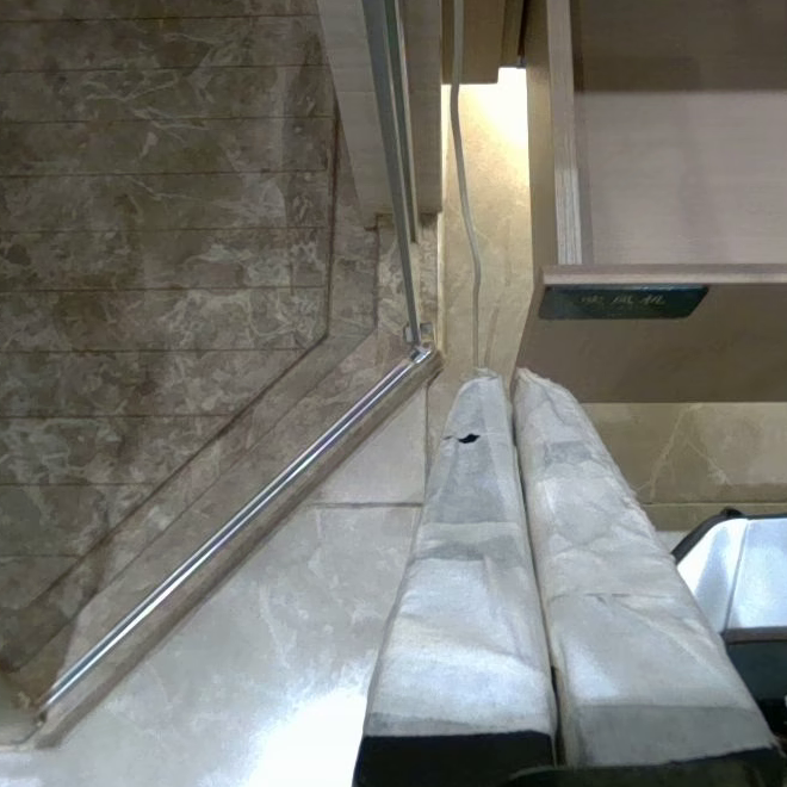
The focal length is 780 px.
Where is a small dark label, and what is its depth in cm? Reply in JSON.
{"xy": [623, 302], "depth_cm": 45.5}
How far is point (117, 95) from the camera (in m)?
0.94
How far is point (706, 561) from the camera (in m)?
0.59
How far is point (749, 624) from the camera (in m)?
0.58
